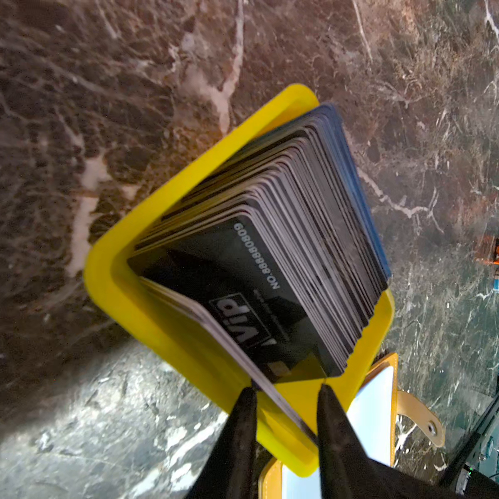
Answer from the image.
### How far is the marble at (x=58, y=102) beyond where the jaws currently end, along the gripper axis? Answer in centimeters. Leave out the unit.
3.8

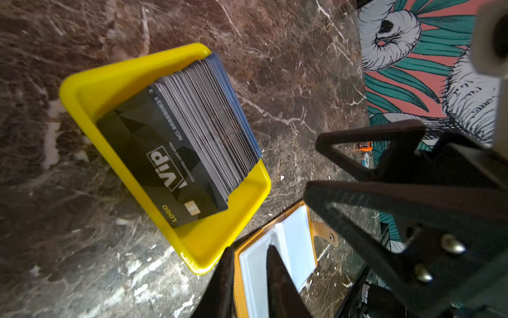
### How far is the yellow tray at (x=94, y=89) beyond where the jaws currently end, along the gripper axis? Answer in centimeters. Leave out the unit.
3.7

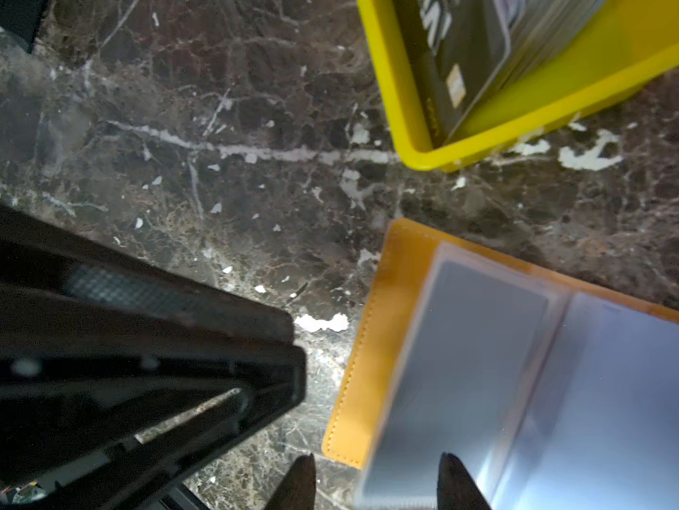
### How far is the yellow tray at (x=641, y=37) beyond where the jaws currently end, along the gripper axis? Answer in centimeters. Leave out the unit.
7.2

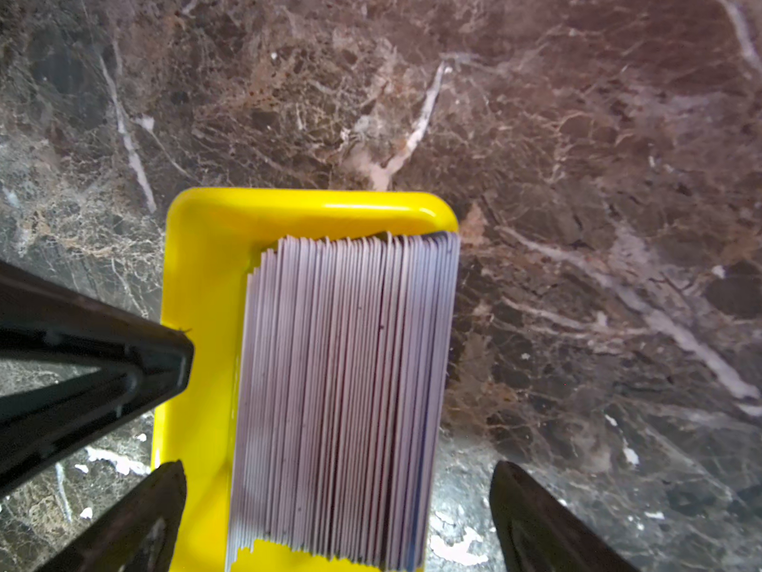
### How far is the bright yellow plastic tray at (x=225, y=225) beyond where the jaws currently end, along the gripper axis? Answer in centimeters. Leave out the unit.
5.6

